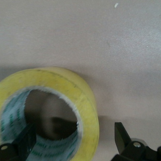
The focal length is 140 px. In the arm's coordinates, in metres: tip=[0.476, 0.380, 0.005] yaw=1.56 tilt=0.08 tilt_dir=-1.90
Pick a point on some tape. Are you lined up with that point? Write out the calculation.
Tape: at (76, 92)
Where the gripper would land: (75, 124)
Error right in the picture ≈ 0.007 m
Error up in the picture ≈ 0.050 m
Picture right, in the arm's axes = (cos(yaw), sin(yaw)) = (cos(1.56), sin(1.56)) = (0.011, 1.000)
Picture up, in the arm's axes = (-sin(yaw), cos(yaw)) = (-1.000, 0.011)
Move = error right * picture right + error up * picture up = 0.007 * (0.011, 1.000) + 0.050 * (-1.000, 0.011) = (-0.050, 0.008) m
New position = tip + move = (0.476, 0.380) + (-0.050, 0.008) = (0.426, 0.388) m
Distance to move = sqrt((-0.050)^2 + 0.008^2) = 0.051 m
Lined up (within 0.02 m)? 0.051 >= 0.02, so no
